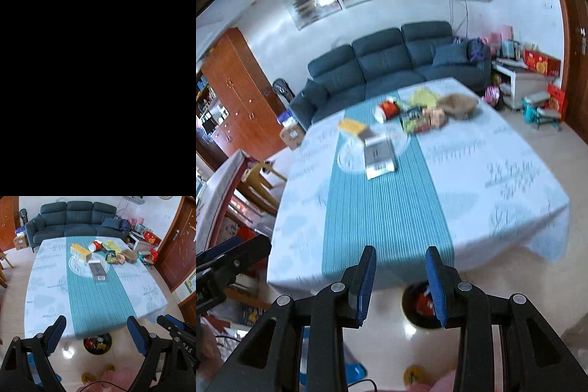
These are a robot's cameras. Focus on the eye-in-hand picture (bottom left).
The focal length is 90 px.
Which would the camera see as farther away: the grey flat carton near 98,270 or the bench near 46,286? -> The grey flat carton is further.
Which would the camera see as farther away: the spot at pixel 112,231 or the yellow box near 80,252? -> The spot at pixel 112,231 is further.
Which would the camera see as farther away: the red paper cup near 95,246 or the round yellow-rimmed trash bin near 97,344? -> The round yellow-rimmed trash bin is further.
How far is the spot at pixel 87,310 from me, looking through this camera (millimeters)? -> Estimated at 306 millimeters.
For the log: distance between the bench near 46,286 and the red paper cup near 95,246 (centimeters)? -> Estimated: 33.3 centimeters.
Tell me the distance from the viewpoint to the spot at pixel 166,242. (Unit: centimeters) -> I'd estimate 139.6 centimeters.
